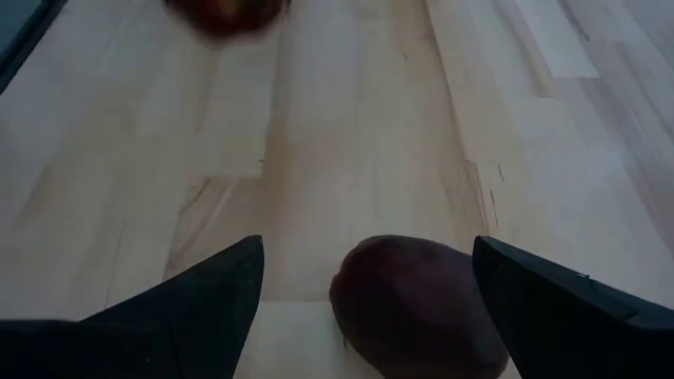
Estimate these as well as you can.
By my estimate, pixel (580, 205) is 22 cm from the camera.
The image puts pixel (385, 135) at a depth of 24 cm.
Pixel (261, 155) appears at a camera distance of 23 cm.
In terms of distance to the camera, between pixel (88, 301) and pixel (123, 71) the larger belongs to pixel (123, 71).
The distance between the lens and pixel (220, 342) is 8 cm.
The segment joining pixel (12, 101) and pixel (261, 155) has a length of 19 cm.
